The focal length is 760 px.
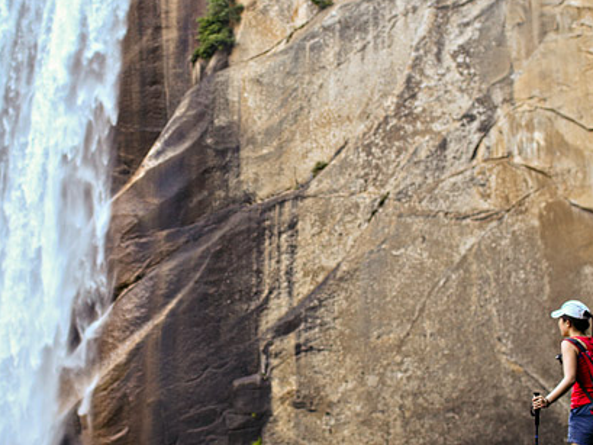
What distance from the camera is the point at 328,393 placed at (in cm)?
1335

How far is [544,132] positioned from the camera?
43.5 feet

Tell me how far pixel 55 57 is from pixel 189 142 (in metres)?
3.82

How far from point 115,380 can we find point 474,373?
6.35m

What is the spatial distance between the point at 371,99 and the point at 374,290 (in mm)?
3554

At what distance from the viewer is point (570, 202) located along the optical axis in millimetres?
12990

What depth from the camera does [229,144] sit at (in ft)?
48.8

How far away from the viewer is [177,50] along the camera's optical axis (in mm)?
15994

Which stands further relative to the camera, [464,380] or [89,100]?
[89,100]

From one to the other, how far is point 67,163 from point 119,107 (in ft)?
5.22

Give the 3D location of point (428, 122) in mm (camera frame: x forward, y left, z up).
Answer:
(13681, -2369, 1804)

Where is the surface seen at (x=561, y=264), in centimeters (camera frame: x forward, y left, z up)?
(1283, -443, -70)

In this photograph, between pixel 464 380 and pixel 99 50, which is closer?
pixel 464 380

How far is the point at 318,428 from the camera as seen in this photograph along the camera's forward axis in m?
13.4

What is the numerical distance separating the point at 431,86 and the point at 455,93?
46cm

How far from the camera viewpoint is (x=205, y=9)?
15.9 meters

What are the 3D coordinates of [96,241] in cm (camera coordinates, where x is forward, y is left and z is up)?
(1489, 397, -37)

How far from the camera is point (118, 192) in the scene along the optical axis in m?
15.4

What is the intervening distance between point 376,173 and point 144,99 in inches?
212

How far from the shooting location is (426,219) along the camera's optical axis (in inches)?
529
